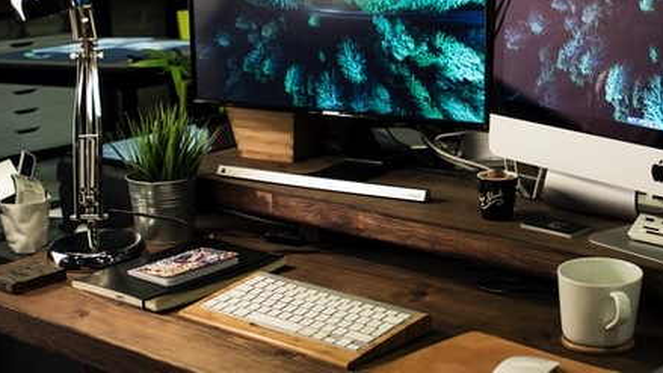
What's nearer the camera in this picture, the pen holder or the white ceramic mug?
The closer one is the white ceramic mug.

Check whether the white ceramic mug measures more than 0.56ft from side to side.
nope

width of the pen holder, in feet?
Looks like 0.3ft.

